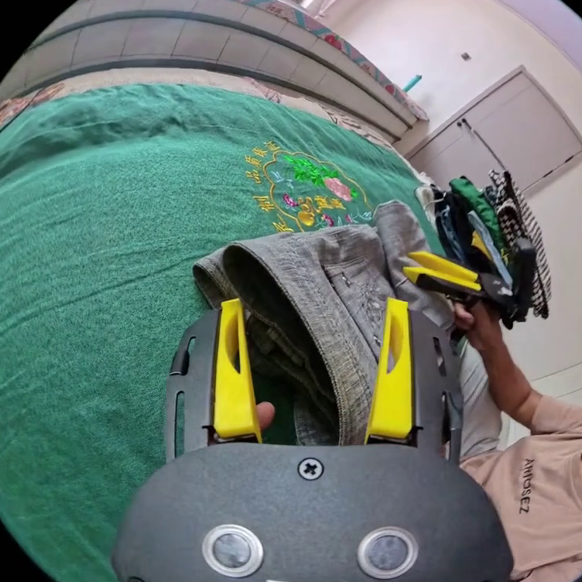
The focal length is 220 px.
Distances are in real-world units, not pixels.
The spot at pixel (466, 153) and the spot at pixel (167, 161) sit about 3456 mm from each other.
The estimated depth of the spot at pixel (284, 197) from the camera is 399 mm.
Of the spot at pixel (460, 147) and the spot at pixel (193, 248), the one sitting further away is the spot at pixel (460, 147).
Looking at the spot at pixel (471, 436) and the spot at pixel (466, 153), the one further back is the spot at pixel (466, 153).
